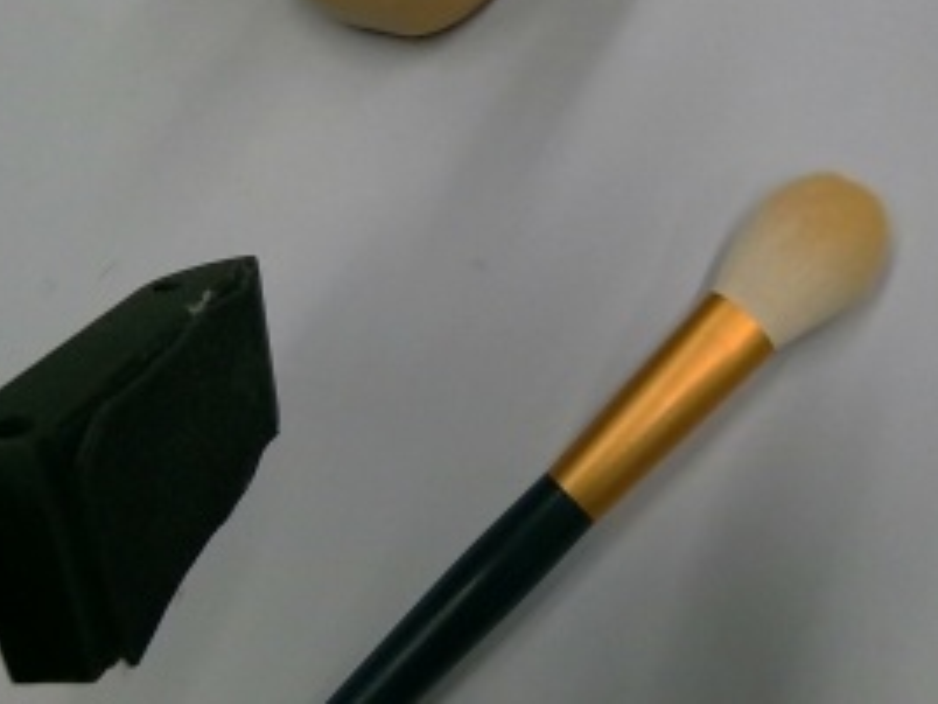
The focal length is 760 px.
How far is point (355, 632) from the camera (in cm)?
13.5
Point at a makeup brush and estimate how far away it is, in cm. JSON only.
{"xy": [806, 250], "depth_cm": 13.9}
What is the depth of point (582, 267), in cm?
15.6
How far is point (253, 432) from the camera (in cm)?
8.3
